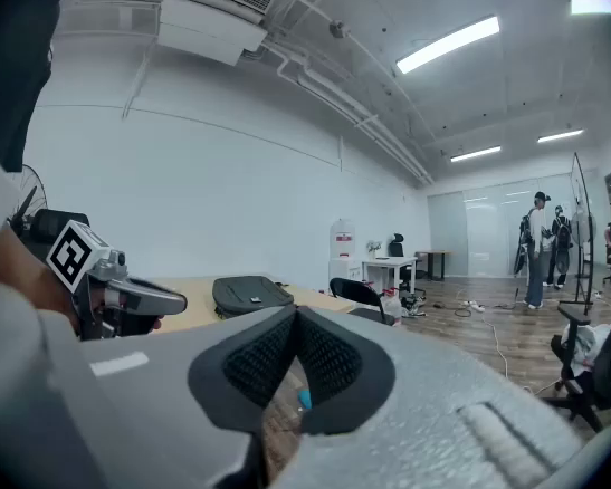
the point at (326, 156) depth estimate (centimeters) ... 191.0
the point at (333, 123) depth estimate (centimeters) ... 199.3
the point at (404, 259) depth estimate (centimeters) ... 231.0
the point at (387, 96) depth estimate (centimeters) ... 194.2
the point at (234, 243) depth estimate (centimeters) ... 133.9
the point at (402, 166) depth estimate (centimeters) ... 325.7
